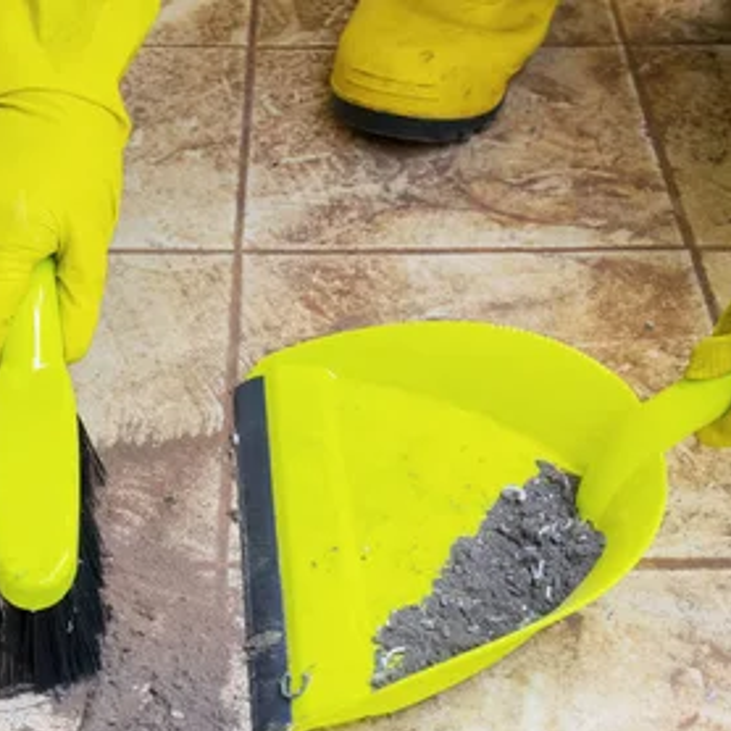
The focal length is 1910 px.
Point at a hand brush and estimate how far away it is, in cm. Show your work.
Location: (35, 514)
Endpoints: (35, 687), (46, 261)
Span in pixels = sqrt((46 - 35)**2 + (687 - 261)**2) = 426 px
Actual span ~ 21.9 cm
Distance = focal length * actual span / span in pixels = 1910 * 21.9 / 426 = 98.2 cm
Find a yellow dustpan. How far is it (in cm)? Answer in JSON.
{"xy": [419, 490], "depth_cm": 107.1}
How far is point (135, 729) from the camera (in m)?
0.986
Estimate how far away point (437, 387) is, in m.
1.114
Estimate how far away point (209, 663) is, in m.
1.013
